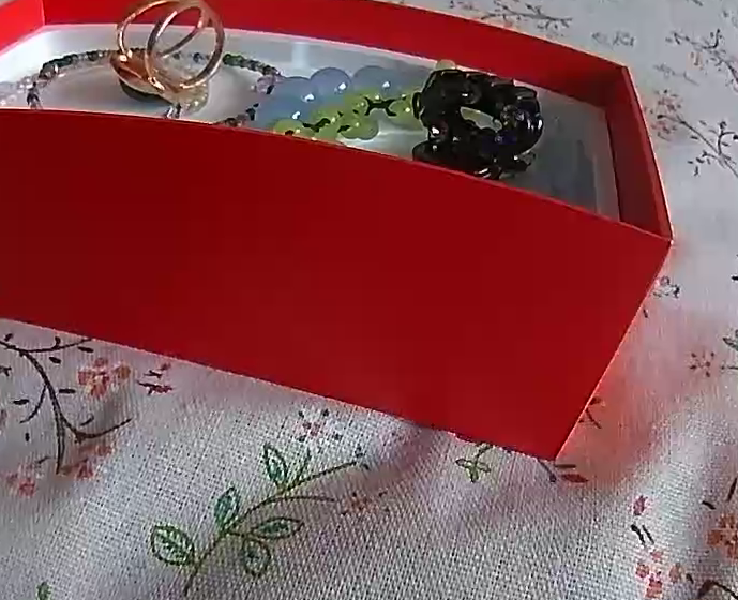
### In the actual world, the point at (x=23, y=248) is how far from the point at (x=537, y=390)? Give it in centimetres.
11.0 cm

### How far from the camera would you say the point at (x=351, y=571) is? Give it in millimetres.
108 mm

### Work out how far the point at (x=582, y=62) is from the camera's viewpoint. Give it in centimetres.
16.6 cm

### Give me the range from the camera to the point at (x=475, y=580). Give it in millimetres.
107 mm

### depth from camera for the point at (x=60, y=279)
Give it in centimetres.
13.3 cm

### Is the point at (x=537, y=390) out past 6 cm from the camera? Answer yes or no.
yes

